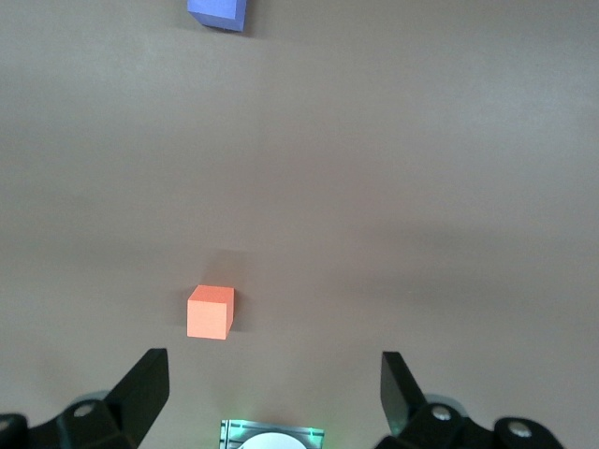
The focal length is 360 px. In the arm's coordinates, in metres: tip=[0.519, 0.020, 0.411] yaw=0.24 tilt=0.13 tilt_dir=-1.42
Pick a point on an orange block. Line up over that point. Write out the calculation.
Orange block: pixel (210, 311)
Going straight down, the gripper lands at: (295, 200)
Offset right in the image ~ -0.130 m
Offset up in the image ~ -0.163 m
Image right, in the arm's axes = (cos(yaw), sin(yaw)) = (cos(0.24), sin(0.24)) = (0.971, 0.238)
Image up, in the arm's axes = (-sin(yaw), cos(yaw)) = (-0.238, 0.971)
Move = offset right * image right + offset up * image up = -0.130 * (0.971, 0.238) + (-0.163) * (-0.238, 0.971) = (-0.087, -0.189) m
Goal = tip + move = (0.519, 0.020) + (-0.087, -0.189) = (0.432, -0.169) m
Length of the move = sqrt((-0.087)**2 + (-0.189)**2) = 0.208 m
Lined up to begin with (within 0.02 m)? 0.208 >= 0.02, so no
